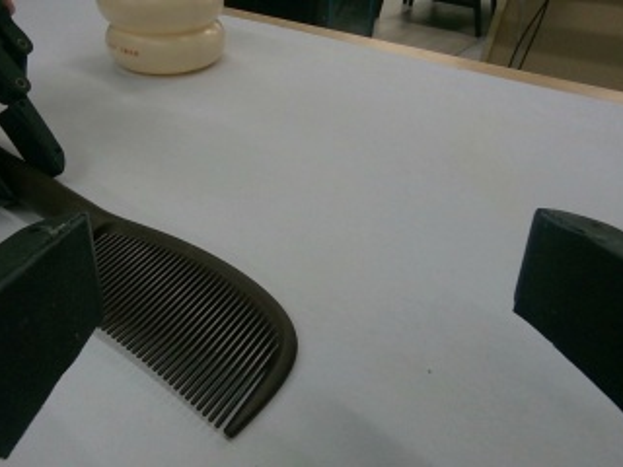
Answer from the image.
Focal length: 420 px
<question>What's the z-distance of the point at (x=365, y=378) from the camera?
[1] 14.6 cm [2] 7.7 cm</question>
<answer>1</answer>
<question>What distance separates the point at (x=300, y=353) from the camera?
[1] 15.2 cm [2] 9.7 cm</question>
<answer>1</answer>
<question>how far away is the point at (x=534, y=96) from the camera in this shot
[1] 11.0 cm [2] 16.2 cm [3] 35.1 cm [4] 23.9 cm</question>
<answer>3</answer>
<question>Relative to the camera, is the point at (x=59, y=320) nearer than the point at (x=71, y=197)?
[1] Yes [2] No</question>
<answer>1</answer>
<question>Which is nearer to the camera, would you say: the point at (x=329, y=115) or the point at (x=337, y=296)?
[1] the point at (x=337, y=296) [2] the point at (x=329, y=115)</question>
<answer>1</answer>
